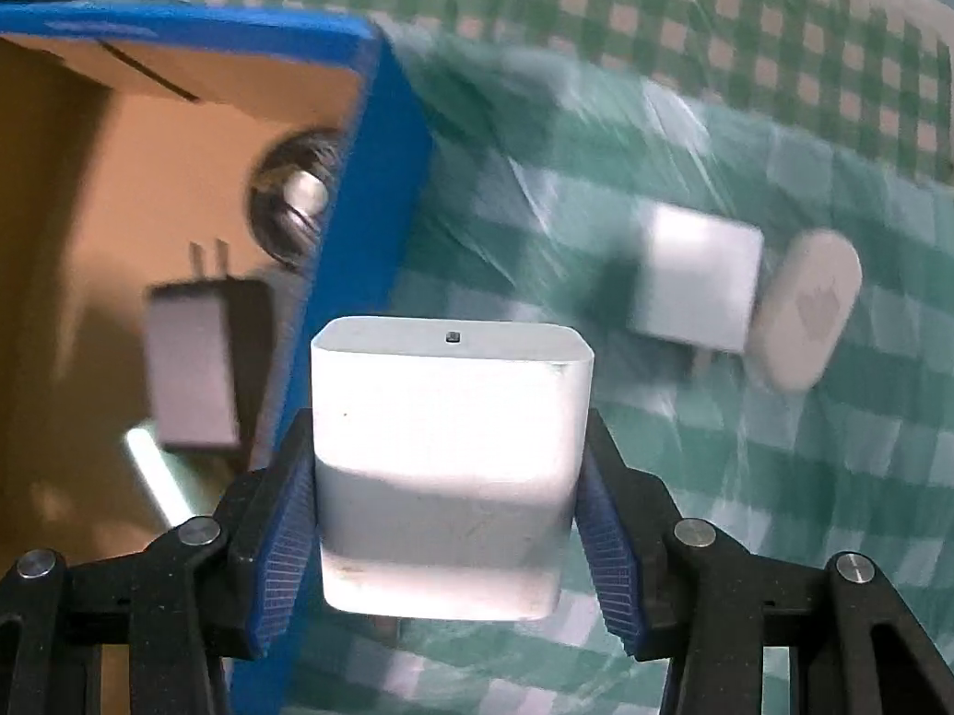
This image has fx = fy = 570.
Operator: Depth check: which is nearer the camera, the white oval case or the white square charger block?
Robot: white square charger block
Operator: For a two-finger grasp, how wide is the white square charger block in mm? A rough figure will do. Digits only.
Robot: 47
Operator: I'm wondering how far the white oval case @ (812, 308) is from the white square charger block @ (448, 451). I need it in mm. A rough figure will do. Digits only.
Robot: 180
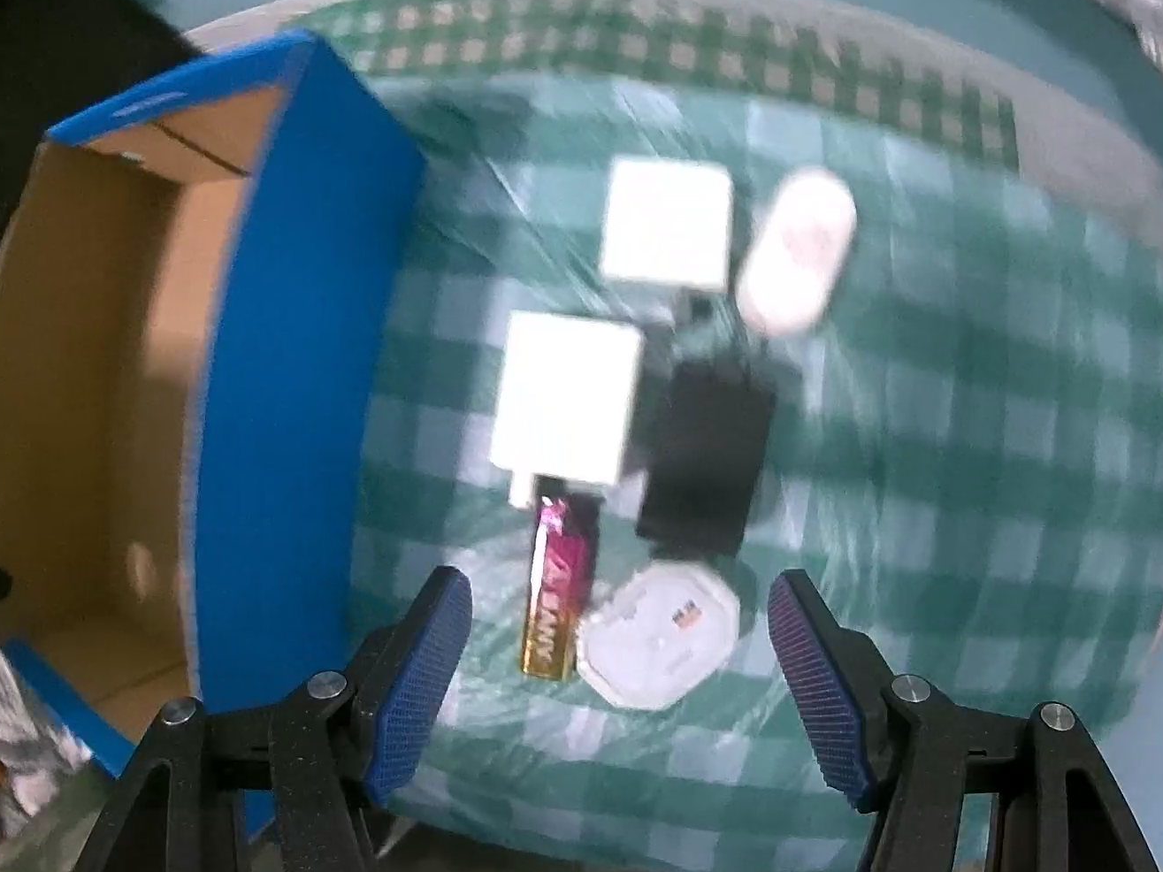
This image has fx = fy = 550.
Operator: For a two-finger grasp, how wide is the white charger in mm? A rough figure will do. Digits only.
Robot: 51
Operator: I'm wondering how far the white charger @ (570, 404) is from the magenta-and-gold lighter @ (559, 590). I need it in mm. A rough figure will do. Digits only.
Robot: 77
